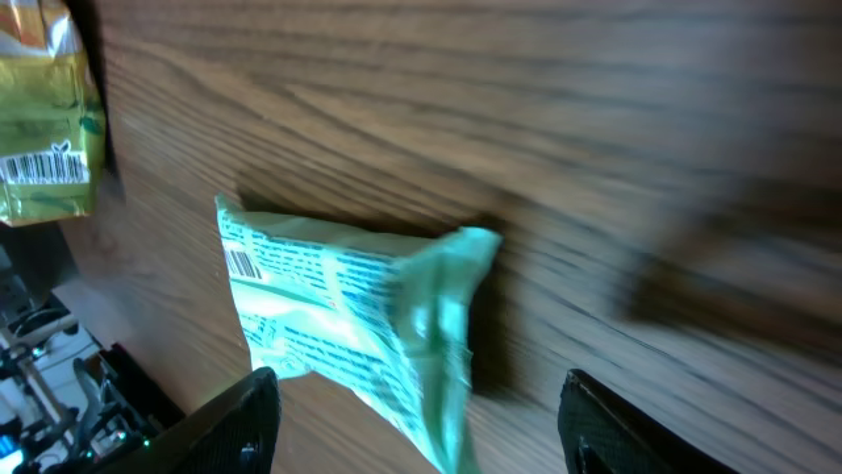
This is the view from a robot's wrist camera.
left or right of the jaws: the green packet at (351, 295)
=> Going by the photo, left.
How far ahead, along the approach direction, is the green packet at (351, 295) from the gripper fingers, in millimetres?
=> Still 35 mm.
